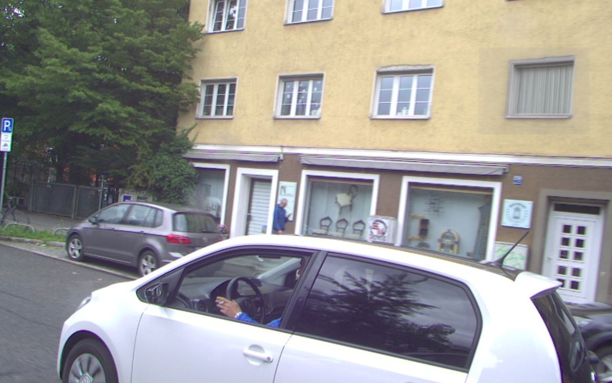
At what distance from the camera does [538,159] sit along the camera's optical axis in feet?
40.2

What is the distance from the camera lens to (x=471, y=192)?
13.2 m

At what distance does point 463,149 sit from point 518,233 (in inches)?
102

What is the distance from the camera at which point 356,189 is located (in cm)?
1552

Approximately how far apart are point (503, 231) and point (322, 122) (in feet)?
20.9

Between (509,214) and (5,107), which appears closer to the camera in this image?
(509,214)

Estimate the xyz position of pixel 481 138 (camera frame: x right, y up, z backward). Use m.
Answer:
(4.71, 1.35, -13.09)

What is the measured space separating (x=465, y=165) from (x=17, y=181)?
3477cm

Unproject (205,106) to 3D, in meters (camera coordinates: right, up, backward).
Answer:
(-3.81, 3.10, -18.52)

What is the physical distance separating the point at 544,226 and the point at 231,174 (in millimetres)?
10124

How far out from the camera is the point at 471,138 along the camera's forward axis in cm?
1323

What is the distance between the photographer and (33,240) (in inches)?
533

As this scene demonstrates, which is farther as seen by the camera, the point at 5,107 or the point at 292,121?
the point at 5,107

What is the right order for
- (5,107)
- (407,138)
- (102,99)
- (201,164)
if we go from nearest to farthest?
1. (407,138)
2. (102,99)
3. (201,164)
4. (5,107)

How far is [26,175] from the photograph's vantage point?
3972cm

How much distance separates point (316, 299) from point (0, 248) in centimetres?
1156

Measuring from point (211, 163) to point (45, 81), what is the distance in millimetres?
5864

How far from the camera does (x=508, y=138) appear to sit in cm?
1275

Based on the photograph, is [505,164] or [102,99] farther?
[102,99]

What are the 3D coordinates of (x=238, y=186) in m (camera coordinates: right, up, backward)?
(-2.36, 0.14, -16.96)

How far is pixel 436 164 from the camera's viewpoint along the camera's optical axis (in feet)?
44.0

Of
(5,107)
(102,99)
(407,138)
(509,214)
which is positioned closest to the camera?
(509,214)

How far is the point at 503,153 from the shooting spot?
12730 millimetres
